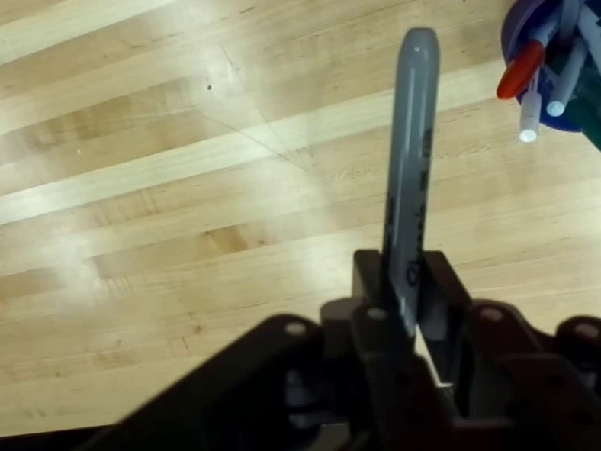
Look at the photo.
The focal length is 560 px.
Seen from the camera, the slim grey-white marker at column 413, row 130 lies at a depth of 145 mm.
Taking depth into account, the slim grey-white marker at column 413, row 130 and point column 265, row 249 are 346 mm apart.
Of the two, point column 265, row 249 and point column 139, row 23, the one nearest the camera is point column 139, row 23.
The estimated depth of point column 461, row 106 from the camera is 400 mm.
